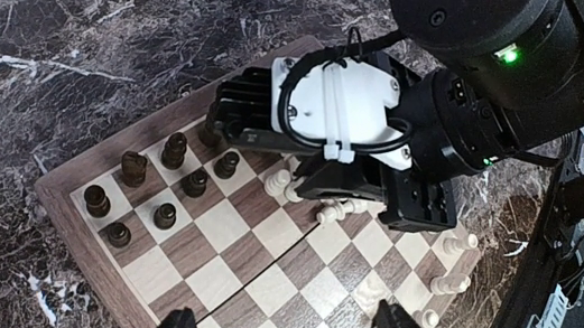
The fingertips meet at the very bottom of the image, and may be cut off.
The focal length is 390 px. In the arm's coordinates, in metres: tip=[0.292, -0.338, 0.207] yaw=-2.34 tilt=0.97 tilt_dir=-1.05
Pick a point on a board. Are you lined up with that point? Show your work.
Board: pixel (283, 289)
Going straight down, the gripper lands at: (186, 317)
Error right in the picture ≈ 0.065 m
Error up in the picture ≈ 0.022 m
Picture right, in the arm's axes = (cos(yaw), sin(yaw)) = (cos(-2.34), sin(-2.34)) = (-0.696, -0.718)
Picture up, in the arm's axes = (-sin(yaw), cos(yaw)) = (0.718, -0.696)
Move = error right × picture right + error up × picture up = 0.065 × (-0.696, -0.718) + 0.022 × (0.718, -0.696) = (-0.029, -0.062) m
Goal = tip + move = (0.292, -0.338) + (-0.029, -0.062) = (0.263, -0.400) m
Length of the move = √((-0.029)² + (-0.062)²) = 0.068 m
Lined up (within 0.02 m)? 0.068 ≥ 0.02, so no
